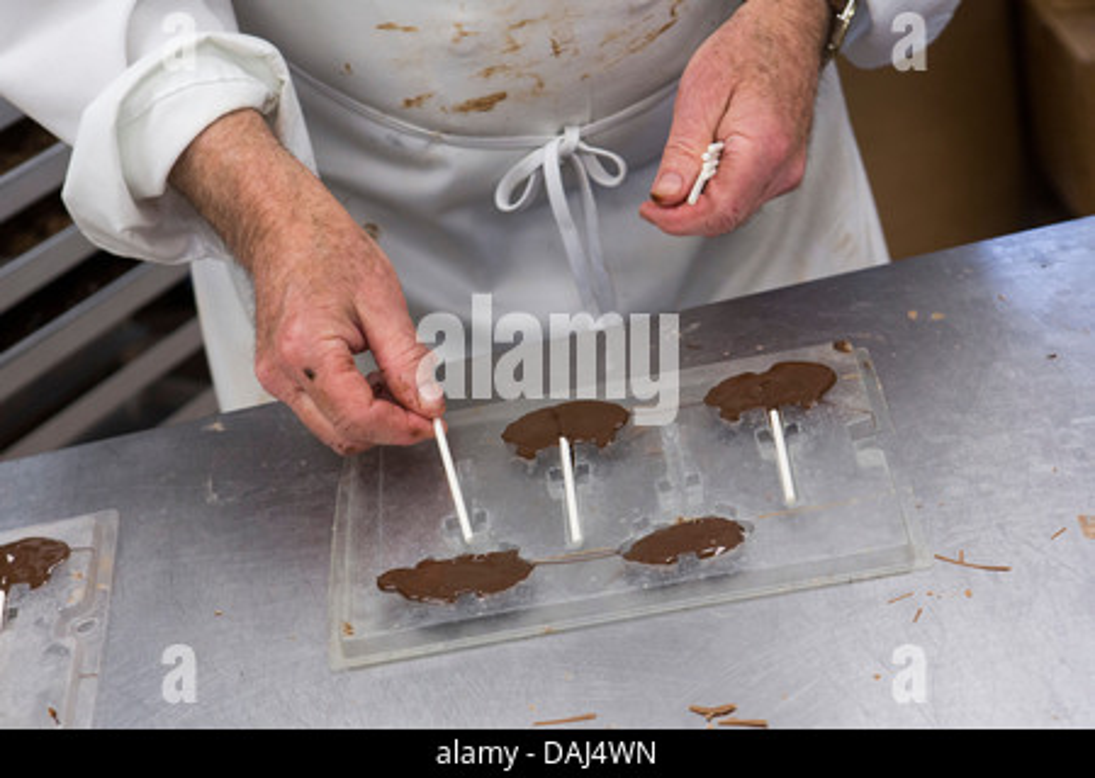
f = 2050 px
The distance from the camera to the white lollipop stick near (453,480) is 1.154 m.
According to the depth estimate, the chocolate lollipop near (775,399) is 1.168 m from the camera.
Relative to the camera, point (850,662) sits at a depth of 1.032 m.
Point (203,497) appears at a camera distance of 1.233 m.
